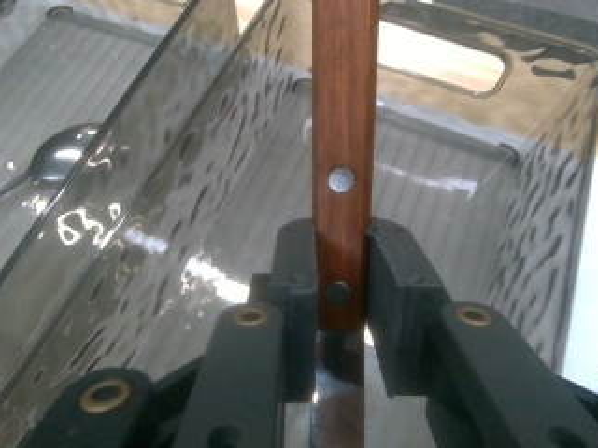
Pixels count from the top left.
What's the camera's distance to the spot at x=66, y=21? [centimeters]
about 28.7cm
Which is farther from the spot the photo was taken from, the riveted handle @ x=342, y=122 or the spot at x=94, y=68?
the spot at x=94, y=68
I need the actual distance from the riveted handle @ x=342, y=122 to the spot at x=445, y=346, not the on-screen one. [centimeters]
about 4.5cm
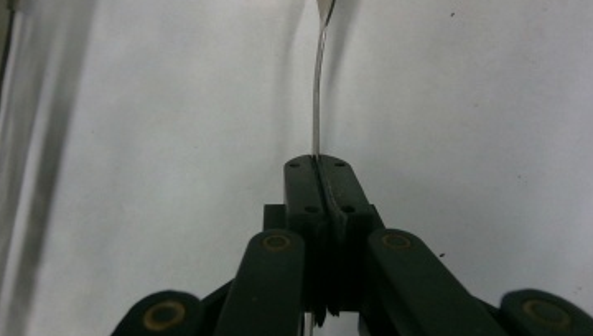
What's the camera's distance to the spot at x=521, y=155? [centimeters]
about 11.7cm
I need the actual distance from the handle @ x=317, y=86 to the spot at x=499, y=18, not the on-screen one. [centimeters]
about 6.0cm
